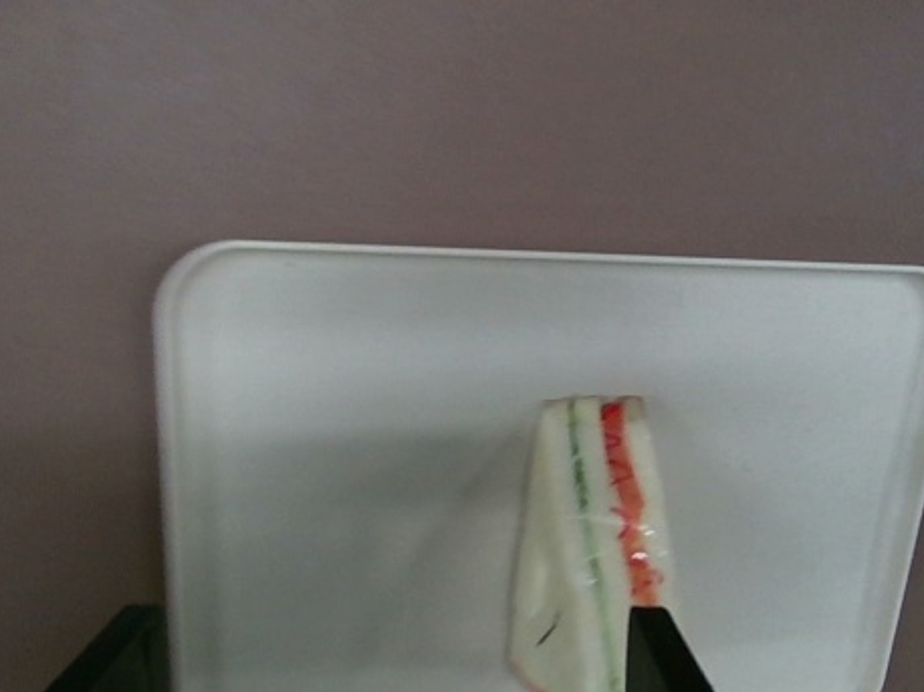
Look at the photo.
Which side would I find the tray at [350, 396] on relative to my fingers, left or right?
Looks like left.
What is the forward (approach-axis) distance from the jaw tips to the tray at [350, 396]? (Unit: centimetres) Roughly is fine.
19 centimetres ahead.
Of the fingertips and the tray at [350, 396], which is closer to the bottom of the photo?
The fingertips are closer to the bottom edge than the tray at [350, 396].
